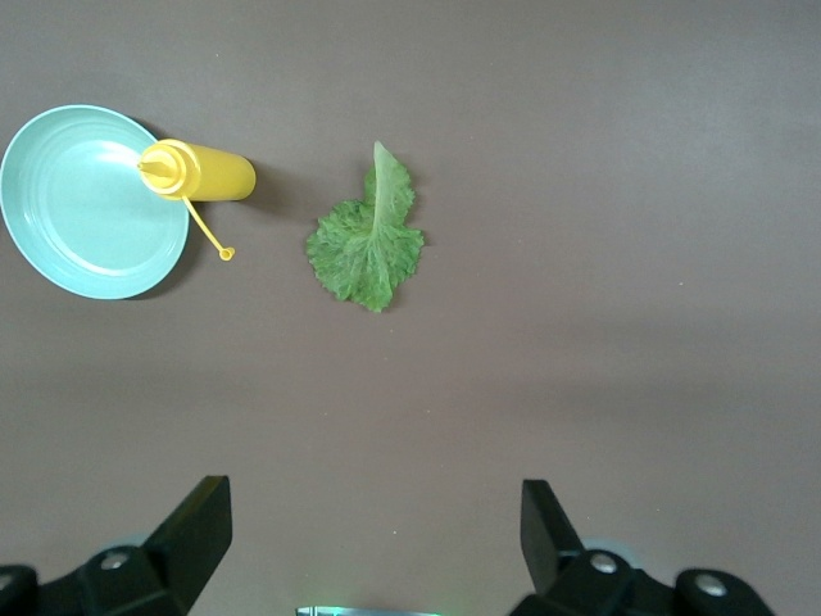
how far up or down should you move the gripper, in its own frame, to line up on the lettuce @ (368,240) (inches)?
Shift 3.6 inches up.
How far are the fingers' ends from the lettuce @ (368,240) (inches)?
Looks like 15.1 inches.
